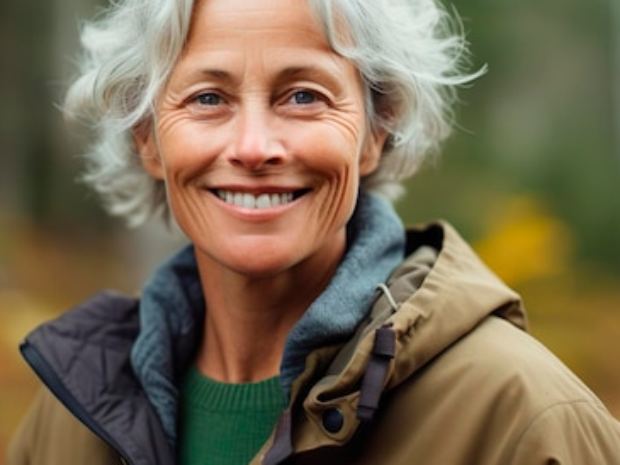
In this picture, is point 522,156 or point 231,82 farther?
point 522,156

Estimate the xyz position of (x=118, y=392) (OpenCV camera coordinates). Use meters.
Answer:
(-0.35, 0.29, 2.05)

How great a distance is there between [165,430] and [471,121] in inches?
313

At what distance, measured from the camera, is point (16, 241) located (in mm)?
7201

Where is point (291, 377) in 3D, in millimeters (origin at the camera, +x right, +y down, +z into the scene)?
(-31, 240, 1852)

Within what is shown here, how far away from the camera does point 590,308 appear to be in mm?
9165

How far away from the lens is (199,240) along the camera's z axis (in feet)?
6.40

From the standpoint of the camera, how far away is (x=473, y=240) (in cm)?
883

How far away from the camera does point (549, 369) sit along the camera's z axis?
1728 mm

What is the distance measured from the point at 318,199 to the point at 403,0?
46 cm

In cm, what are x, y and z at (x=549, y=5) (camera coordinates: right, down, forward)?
(208, -197, 969)

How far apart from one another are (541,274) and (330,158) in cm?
711

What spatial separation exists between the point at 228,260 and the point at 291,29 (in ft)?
1.32

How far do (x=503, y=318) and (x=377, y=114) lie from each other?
1.53 feet

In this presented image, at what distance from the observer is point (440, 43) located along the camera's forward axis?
2.20 meters

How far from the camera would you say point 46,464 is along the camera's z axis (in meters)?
2.12

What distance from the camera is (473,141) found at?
378 inches

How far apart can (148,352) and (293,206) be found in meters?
0.45

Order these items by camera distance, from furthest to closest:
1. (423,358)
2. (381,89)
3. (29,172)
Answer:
(29,172) > (381,89) > (423,358)

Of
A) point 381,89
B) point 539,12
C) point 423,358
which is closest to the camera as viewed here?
point 423,358

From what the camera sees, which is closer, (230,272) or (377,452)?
(377,452)

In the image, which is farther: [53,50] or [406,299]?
[53,50]

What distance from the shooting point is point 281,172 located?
1857 mm
